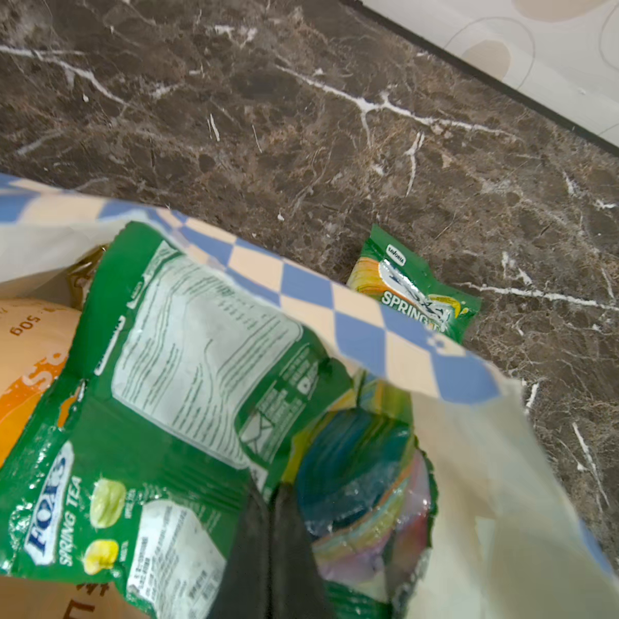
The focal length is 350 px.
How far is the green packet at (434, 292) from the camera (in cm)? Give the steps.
Actual size ≈ 12.7 cm
Edge pixels: (359, 255), (476, 314)
Size in the image = √((476 - 359)² + (314 - 255)²) = 131 px
Distance = focal length · actual size / size in the image = 350 · 12.7 / 131 = 33.9 cm
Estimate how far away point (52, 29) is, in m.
0.324
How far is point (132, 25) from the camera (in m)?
0.337
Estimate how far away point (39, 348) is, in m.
0.175
